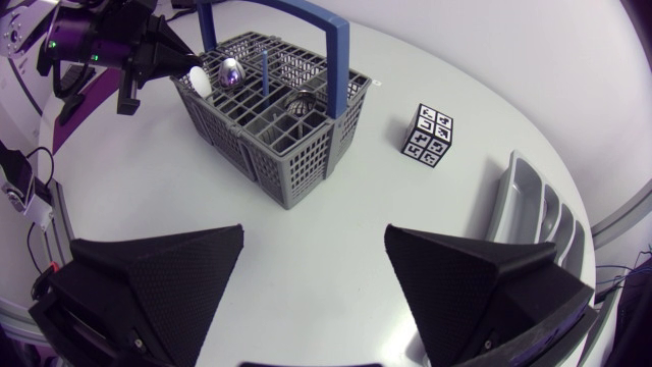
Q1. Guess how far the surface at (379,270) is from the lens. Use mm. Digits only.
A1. 250

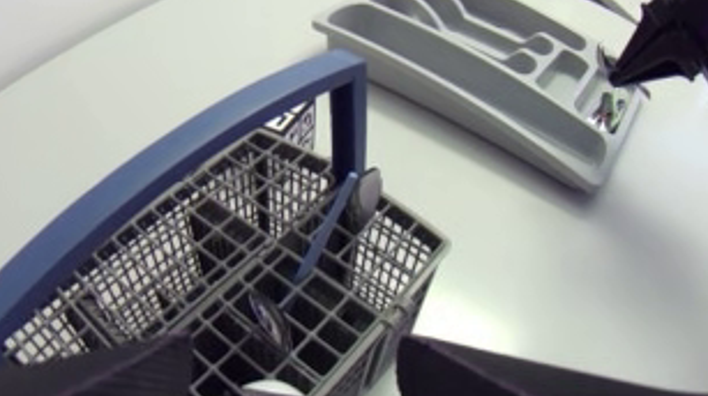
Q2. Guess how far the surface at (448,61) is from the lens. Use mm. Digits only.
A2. 586

